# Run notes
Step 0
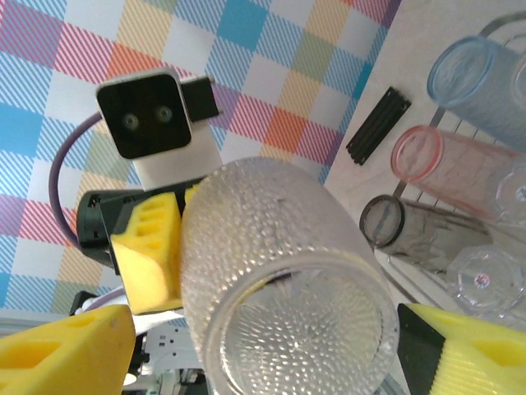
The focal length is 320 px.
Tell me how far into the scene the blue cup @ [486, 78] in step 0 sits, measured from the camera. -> 279 mm from the camera.
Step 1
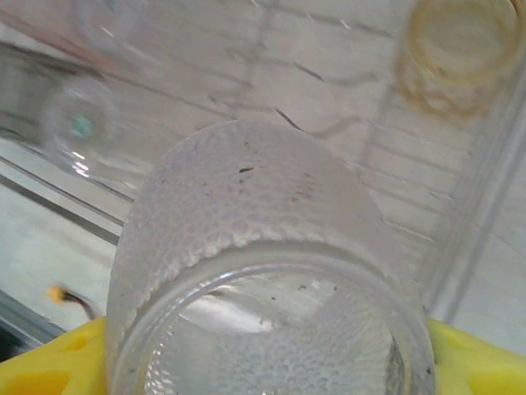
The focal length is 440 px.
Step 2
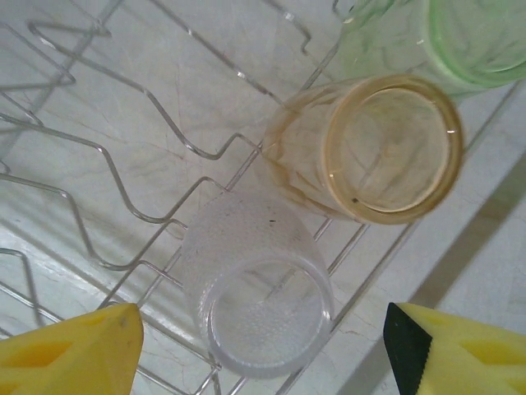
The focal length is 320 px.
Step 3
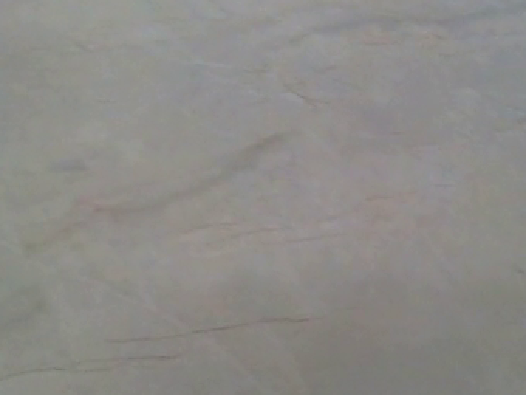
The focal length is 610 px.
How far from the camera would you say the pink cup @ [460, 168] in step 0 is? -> Somewhere near 312 mm.
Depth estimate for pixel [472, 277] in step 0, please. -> 296 mm.
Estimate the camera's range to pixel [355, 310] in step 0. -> The depth is 86 mm.
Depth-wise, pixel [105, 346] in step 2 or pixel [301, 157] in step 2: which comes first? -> I'd say pixel [105, 346] in step 2.
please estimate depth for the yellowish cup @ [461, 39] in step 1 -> Estimated at 210 mm.
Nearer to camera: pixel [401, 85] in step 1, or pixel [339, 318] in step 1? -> The nearer one is pixel [339, 318] in step 1.
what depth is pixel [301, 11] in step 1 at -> About 348 mm.
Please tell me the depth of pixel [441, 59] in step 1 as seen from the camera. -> 213 mm, roughly.
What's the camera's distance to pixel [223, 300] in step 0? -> Roughly 79 mm.
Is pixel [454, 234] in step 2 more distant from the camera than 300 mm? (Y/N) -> N
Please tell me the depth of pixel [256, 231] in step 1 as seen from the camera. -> I'd estimate 64 mm.
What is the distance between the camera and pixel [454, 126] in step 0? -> I'd estimate 424 mm.
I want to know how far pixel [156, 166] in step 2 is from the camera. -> 208 mm, roughly.
